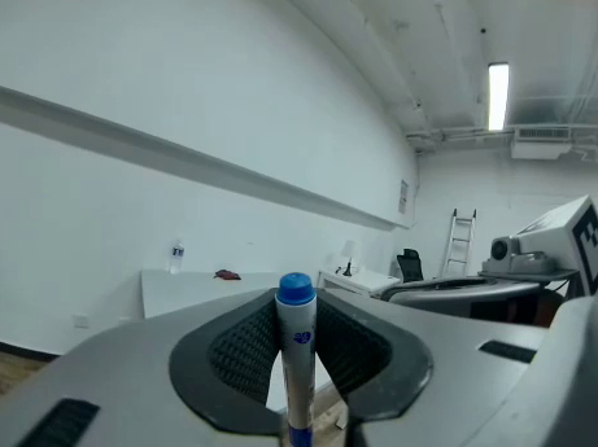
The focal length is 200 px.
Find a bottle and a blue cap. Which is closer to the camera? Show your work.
Bottle: pixel (177, 257), depth: about 94.9 cm
Blue cap: pixel (295, 289), depth: about 8.6 cm
Compare the depths: 8.6 < 94.9
Closer: blue cap
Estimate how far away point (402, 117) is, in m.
2.349
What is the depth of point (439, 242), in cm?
271.9
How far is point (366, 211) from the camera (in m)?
1.941
